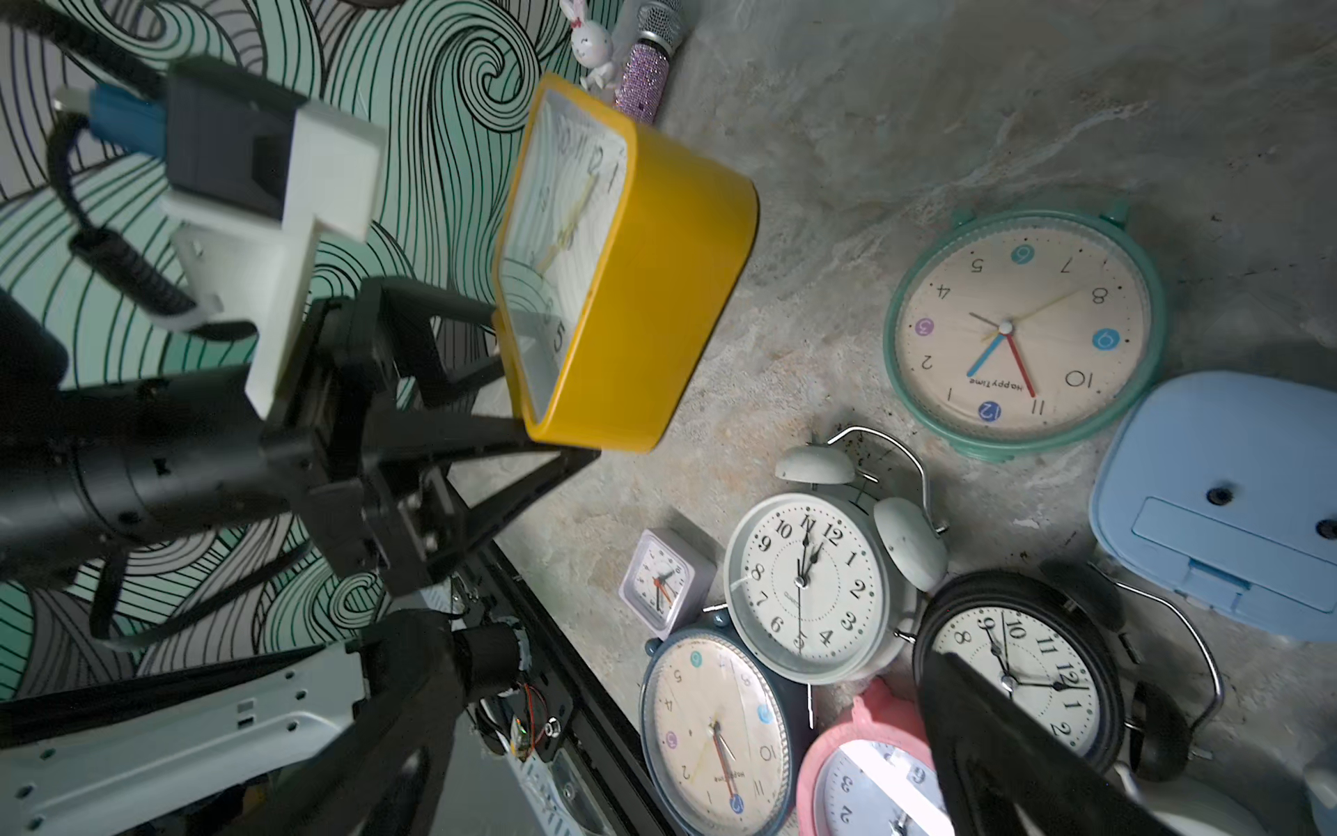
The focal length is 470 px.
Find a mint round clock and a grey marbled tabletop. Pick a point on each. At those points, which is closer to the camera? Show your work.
Mint round clock: at (1024, 334), depth ≈ 24.8 cm
Grey marbled tabletop: at (940, 108), depth ≈ 32.3 cm
Compare the depths: 24.8 < 32.3
Closer: mint round clock
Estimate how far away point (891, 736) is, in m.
0.243
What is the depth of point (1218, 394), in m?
0.198
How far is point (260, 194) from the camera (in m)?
0.135
